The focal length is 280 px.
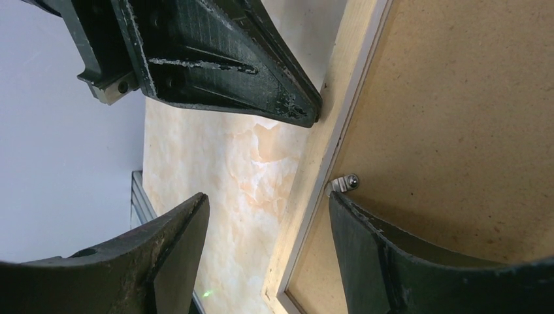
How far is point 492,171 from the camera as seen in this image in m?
0.10

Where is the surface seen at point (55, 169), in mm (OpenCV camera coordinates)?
(-382, 19, 481)

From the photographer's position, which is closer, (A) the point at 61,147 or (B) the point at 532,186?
(B) the point at 532,186

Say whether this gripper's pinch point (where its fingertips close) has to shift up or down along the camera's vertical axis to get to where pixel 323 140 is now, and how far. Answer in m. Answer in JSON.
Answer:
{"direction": "up", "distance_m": 0.029}

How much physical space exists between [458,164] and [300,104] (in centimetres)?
6.8

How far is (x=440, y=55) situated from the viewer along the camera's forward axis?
10.6 cm

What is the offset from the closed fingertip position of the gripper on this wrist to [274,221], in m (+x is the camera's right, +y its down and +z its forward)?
(0.002, 0.026, 0.063)

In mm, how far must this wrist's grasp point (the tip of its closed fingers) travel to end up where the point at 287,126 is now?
61

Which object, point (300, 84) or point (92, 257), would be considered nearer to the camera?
point (92, 257)

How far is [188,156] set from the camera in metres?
0.33

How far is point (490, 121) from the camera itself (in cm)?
9.5

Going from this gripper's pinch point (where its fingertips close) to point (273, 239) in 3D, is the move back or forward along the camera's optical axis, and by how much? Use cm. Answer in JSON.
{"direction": "forward", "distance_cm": 6.6}

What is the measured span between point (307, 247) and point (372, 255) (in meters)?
0.09

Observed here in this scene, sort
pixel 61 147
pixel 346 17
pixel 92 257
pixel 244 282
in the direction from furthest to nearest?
pixel 61 147
pixel 244 282
pixel 346 17
pixel 92 257

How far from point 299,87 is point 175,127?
27.6 cm

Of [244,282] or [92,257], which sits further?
[244,282]

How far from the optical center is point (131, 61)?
0.438 feet

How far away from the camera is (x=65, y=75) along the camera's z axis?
423mm

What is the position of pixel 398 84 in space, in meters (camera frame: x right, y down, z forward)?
(0.051, -0.031, 0.120)

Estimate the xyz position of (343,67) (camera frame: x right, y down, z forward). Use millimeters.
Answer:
(31, -42, 130)

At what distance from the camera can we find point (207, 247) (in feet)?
1.03

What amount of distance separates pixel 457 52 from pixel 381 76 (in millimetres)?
31

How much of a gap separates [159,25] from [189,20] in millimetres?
15

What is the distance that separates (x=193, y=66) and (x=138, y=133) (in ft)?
1.51

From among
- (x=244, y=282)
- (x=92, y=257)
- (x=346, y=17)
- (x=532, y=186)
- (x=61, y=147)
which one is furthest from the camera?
(x=61, y=147)

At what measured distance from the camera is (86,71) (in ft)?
0.42

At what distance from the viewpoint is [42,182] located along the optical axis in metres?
0.48
